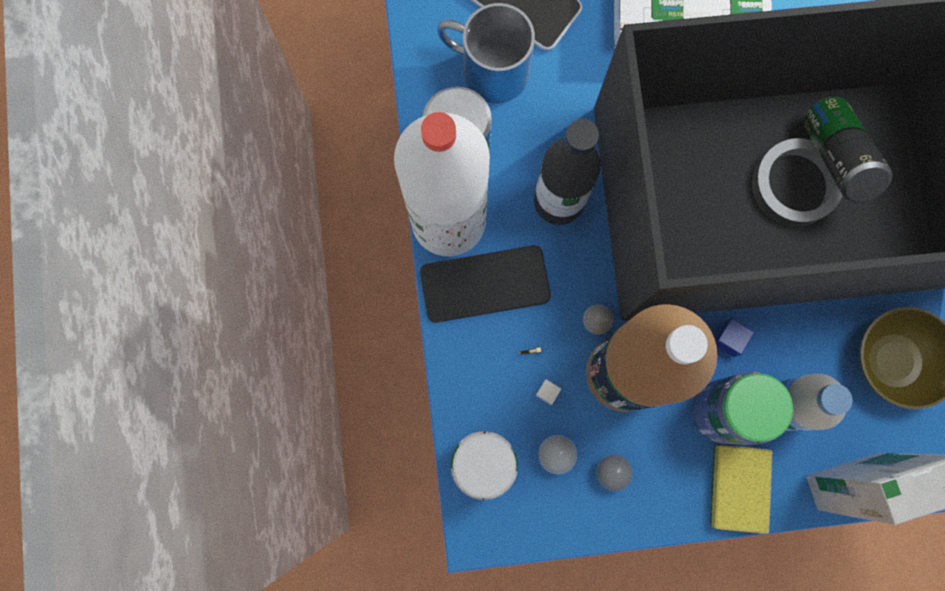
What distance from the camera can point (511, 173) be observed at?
106.6cm

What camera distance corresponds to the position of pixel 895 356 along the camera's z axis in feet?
3.37

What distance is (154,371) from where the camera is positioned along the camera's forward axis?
2.704ft

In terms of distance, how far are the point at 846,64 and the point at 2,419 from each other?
179.9cm

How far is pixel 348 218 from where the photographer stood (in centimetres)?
201.5

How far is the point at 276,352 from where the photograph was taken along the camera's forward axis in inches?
54.06

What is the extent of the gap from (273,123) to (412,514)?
2.852ft

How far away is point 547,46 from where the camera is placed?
1.08 metres

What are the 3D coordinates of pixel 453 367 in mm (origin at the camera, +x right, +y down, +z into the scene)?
(-22, 83, 1029)

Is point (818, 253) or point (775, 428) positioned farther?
point (818, 253)

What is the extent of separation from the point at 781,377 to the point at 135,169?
72.8cm

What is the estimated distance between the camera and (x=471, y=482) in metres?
0.89

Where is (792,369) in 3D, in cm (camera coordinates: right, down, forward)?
(36.8, 8.4, 102.8)

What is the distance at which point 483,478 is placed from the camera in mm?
894

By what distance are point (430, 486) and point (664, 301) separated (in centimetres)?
112.2

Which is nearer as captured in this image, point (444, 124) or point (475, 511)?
point (444, 124)

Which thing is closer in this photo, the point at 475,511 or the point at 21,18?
the point at 21,18
